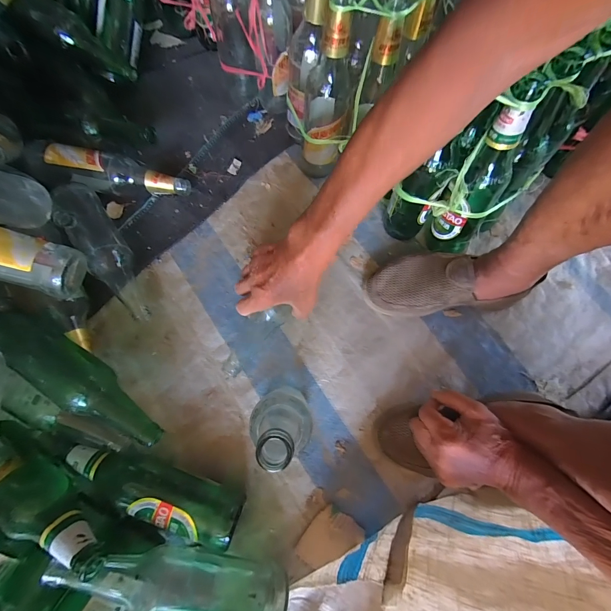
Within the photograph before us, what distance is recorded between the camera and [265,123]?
62.1 centimetres

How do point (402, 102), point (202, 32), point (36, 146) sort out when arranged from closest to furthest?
1. point (402, 102)
2. point (36, 146)
3. point (202, 32)

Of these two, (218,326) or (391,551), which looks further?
(218,326)

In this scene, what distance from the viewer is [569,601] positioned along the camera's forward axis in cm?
28.9

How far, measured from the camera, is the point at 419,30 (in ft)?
1.328

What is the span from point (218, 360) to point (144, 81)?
61.4 centimetres

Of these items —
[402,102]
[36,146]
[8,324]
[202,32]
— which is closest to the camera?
[402,102]

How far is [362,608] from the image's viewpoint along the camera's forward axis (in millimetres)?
410

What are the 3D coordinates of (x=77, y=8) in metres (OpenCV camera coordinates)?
(-0.445, -0.579, 0.584)

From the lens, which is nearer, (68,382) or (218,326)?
(68,382)

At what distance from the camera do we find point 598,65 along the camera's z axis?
0.354m

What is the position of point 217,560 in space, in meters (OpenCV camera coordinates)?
(-0.113, 0.326, 0.384)

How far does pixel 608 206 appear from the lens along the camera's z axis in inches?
10.45

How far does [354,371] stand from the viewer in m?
0.476

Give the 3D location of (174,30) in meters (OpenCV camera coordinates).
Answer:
(-0.297, -0.622, 0.677)

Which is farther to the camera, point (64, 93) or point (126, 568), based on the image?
point (64, 93)

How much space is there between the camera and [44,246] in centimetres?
42.0

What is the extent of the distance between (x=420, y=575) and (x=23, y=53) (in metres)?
0.919

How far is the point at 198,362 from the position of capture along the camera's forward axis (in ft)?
1.587

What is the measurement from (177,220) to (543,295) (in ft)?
2.212

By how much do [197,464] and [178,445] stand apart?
0.141ft

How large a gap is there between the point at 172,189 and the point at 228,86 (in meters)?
0.283

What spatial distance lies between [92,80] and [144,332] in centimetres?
49.8
